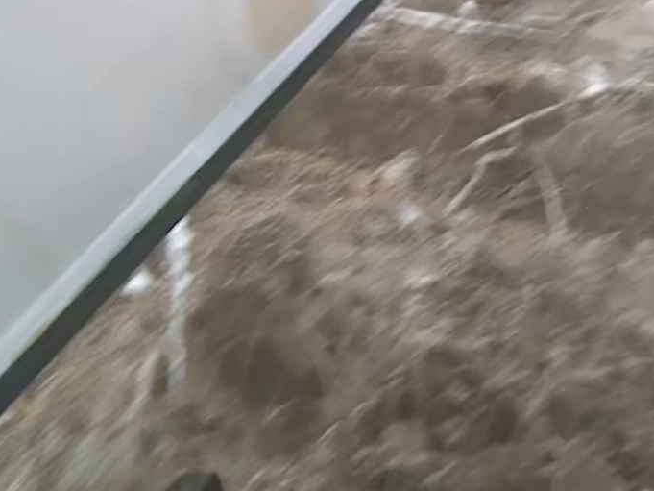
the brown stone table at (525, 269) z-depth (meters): 0.22
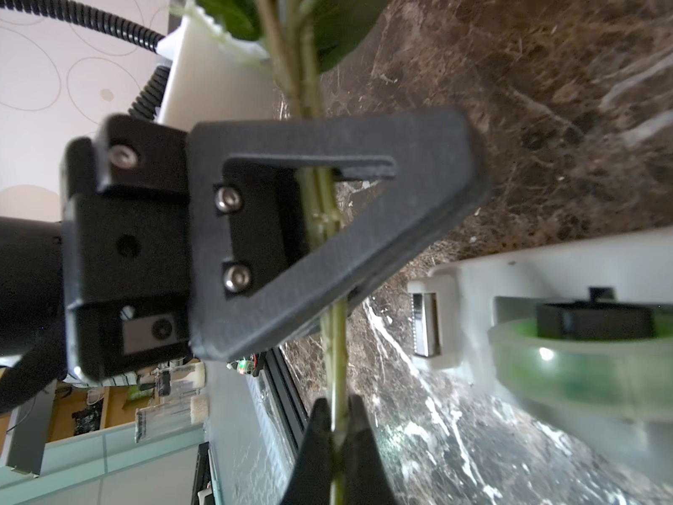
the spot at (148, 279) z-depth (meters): 0.08
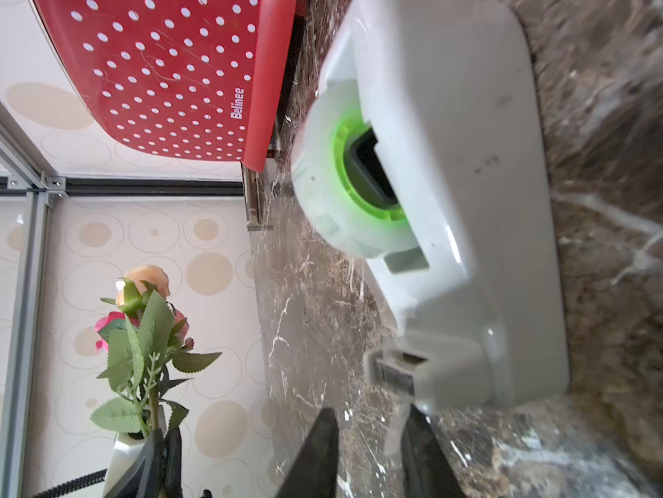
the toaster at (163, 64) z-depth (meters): 0.29
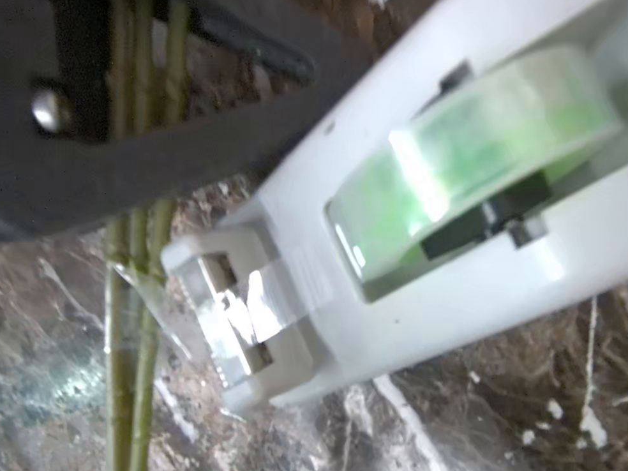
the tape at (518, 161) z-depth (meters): 0.05
